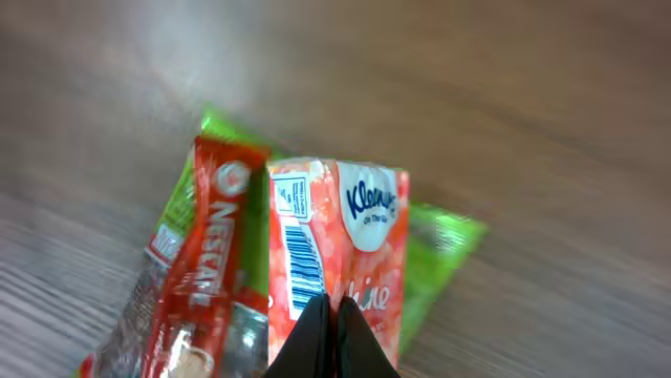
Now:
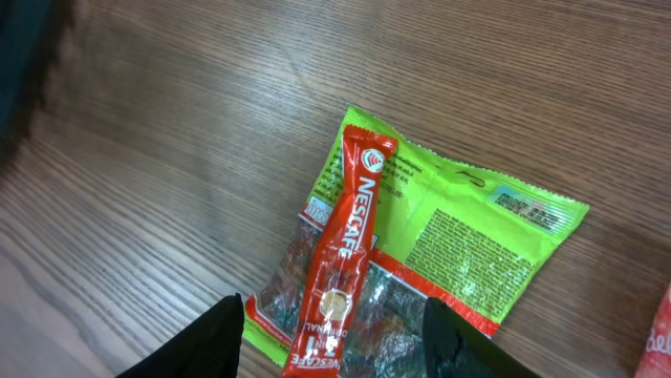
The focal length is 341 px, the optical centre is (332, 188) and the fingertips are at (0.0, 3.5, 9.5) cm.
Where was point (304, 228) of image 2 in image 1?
[151, 267]
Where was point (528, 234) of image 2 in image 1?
[421, 260]
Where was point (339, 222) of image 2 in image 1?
[189, 262]
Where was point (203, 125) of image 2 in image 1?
[24, 125]
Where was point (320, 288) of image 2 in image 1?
[166, 349]
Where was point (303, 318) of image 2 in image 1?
out of view
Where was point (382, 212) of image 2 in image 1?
[250, 241]
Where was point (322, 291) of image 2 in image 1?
[169, 353]
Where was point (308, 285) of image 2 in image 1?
[150, 346]
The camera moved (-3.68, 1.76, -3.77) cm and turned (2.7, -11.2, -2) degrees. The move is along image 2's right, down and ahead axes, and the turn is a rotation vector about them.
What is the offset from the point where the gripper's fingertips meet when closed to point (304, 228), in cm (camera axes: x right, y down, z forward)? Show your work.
Same point in image 1: (151, 267)
Lens distortion: small
Corrected for the turn = (151, 267) rotated by (-2.7, 11.2, 2) degrees = (225, 272)
Disparity in x = 225 - 304 = -79 px
Pixels from centre = 225 - 332 = -107 px
Depth = (focal length * move right - pixels from centre * move ahead) / disparity = (341 * (-3.68) - (-107) * (-3.77)) / (-79) = (-1254.88 - 403.39) / (-79) = -1658.27 / (-79) = 21.0 cm
Right of the camera = (x - centre x) * depth / focal length = (304 - 332) * 21.0 / 341 = -1.7 cm
Down from the camera = (y - centre y) * depth / focal length = (228 - 188) * 21.0 / 341 = 2.5 cm
Offset = (right, down, depth) - fingertips = (-1.7, 2.5, 21.0) - (0.0, 3.5, 9.5) = (-1.7, -1.0, 11.5) cm
Is that point where the fingertips would close? no
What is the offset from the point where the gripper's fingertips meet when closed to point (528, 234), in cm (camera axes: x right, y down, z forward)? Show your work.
Same point in image 1: (421, 260)
Lens distortion: small
Corrected for the turn = (421, 260) rotated by (-2.7, 11.2, 2) degrees = (495, 288)
Disparity in y = 288 - 234 = 54 px
Pixels from centre = 288 - 188 = 100 px
Depth = (focal length * move down - pixels from centre * move ahead) / disparity = (341 * 1.76 - 100 * (-3.77)) / 54 = (600.16 - (-377)) / 54 = 977.16 / 54 = 18.1 cm
Right of the camera = (x - centre x) * depth / focal length = (528 - 332) * 18.1 / 341 = 10.4 cm
Down from the camera = (y - centre y) * depth / focal length = (234 - 188) * 18.1 / 341 = 2.4 cm
Offset = (right, down, depth) - fingertips = (10.4, 2.4, 18.1) - (0.0, 3.5, 9.5) = (10.4, -1.1, 8.6) cm
Is that point where the fingertips would close? no
